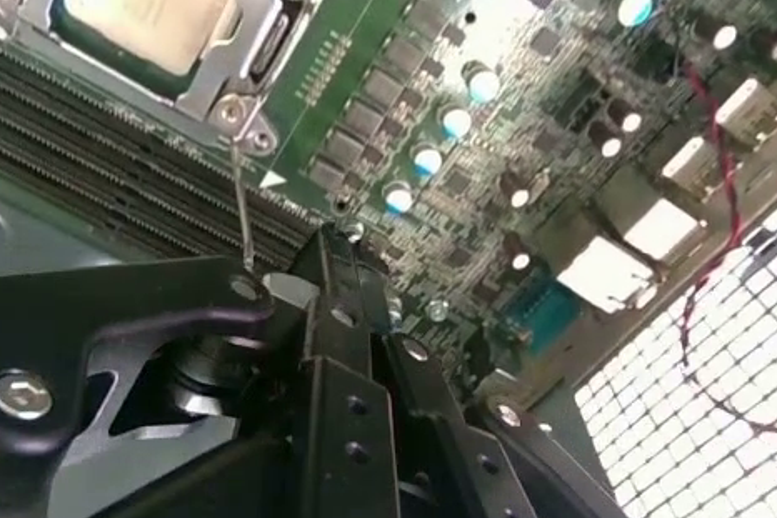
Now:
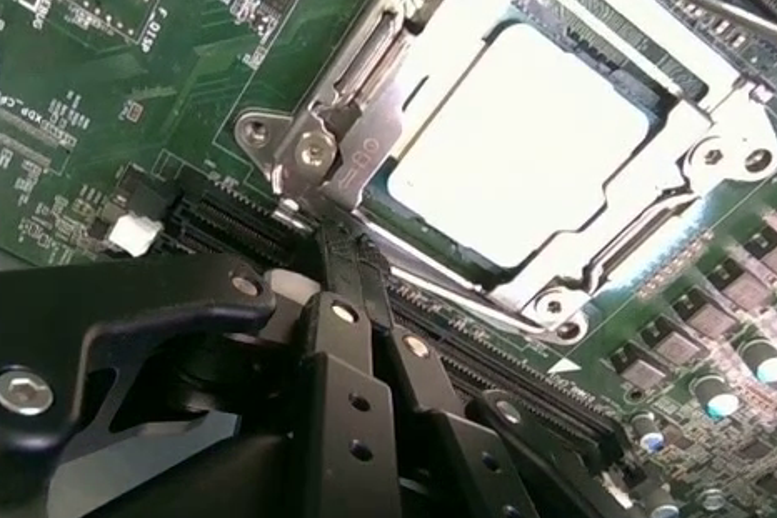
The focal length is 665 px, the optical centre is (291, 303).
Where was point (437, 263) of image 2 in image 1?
[127, 78]
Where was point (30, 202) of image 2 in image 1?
out of view
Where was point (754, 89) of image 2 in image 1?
out of view
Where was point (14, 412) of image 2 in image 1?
on the gripper
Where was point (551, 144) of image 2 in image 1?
out of view
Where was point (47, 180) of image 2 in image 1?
out of view
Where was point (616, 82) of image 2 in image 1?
out of view
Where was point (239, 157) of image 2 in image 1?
out of view
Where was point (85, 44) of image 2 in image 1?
out of view
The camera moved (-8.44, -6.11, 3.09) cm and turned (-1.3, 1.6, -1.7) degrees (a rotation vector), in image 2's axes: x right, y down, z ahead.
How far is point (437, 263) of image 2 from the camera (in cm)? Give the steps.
Match in image 1: (127, 78)
Lens distortion: small
Without the rotation = (127, 78) rotated by (1.3, -1.6, 1.7) degrees = (113, 54)
Disparity in x = 113 - 437 = -324 px
Pixels from centre = 113 - 291 = -178 px
Depth = (focal length × move right - pixels from centre × move ahead) / disparity = (665 × (-8.44) - (-178) × 3.09) / (-324) = (-5612.6 - (-550.02)) / (-324) = -5062.58 / (-324) = 15.6 cm
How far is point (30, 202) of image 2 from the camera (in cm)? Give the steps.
Match in image 1: out of view, so can't triangulate
Depth by eye ≈ 16.0 cm
